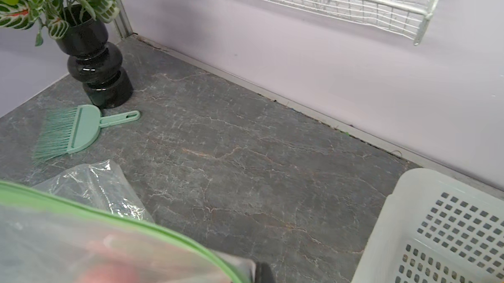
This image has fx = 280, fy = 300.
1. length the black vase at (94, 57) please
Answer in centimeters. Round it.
It measures roughly 17 centimeters.
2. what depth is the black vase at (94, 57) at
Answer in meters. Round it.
Close to 0.54 meters.
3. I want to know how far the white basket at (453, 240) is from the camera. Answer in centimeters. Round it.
Somewhere near 37 centimeters.
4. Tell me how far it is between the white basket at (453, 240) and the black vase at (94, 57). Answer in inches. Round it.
Roughly 25 inches in a straight line.
